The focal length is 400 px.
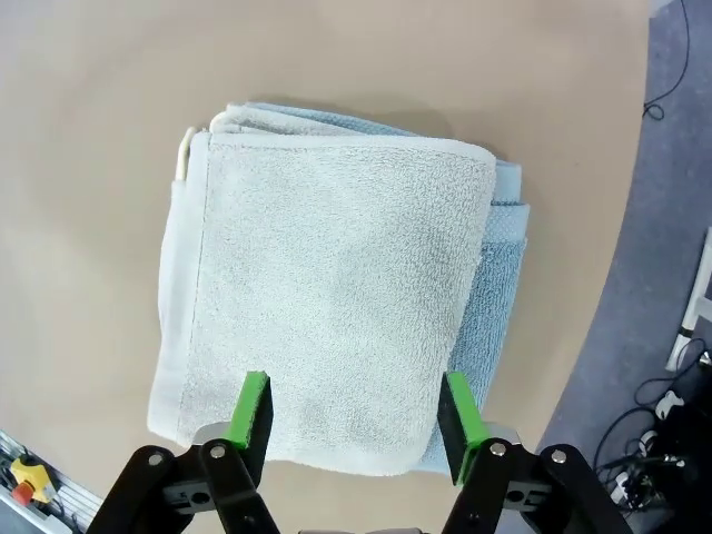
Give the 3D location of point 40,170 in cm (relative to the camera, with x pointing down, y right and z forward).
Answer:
(-8.8, -26.5, 25.4)

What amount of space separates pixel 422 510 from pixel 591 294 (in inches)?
7.97

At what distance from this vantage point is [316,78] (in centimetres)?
21.4

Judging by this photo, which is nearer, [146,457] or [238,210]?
[146,457]

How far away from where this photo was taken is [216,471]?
8.6cm

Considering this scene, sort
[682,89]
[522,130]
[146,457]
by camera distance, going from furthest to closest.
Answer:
[682,89] > [522,130] > [146,457]

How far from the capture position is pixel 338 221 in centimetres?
20.1

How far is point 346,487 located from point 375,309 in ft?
0.529

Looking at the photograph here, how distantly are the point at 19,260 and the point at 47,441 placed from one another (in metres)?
0.213

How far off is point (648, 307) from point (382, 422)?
4.079 feet

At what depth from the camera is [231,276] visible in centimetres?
21.7

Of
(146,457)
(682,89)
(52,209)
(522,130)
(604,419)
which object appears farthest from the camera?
(604,419)

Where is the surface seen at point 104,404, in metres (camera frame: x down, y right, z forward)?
(0.114, -0.226, 0.296)

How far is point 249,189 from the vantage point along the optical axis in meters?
0.207

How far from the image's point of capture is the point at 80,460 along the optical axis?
326 mm

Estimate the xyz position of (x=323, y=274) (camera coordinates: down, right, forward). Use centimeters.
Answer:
(-0.1, -1.8, 20.8)

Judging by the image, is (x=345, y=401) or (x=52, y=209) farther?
(x=52, y=209)

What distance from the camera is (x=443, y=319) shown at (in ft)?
0.659

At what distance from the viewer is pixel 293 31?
0.209 metres

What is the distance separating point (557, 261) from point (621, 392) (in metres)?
1.264

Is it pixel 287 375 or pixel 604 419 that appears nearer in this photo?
pixel 287 375

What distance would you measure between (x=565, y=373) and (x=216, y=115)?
276mm

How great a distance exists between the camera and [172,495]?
0.084m
